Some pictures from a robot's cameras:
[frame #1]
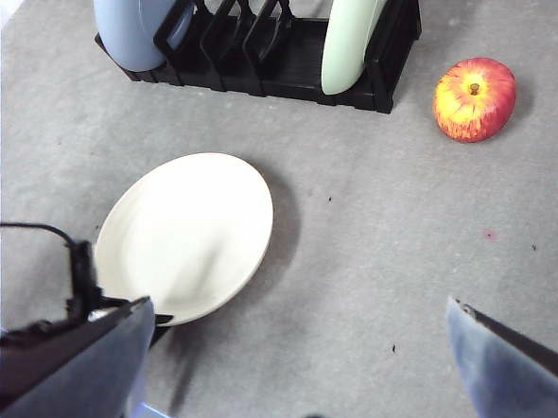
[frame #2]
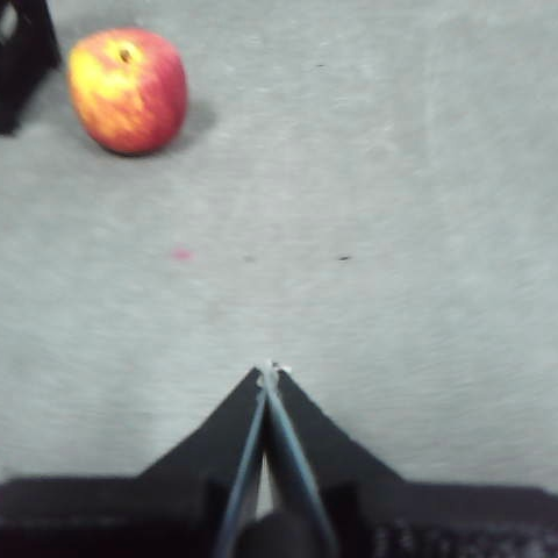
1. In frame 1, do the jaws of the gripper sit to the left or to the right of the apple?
left
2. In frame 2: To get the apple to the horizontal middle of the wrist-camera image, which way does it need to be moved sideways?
right
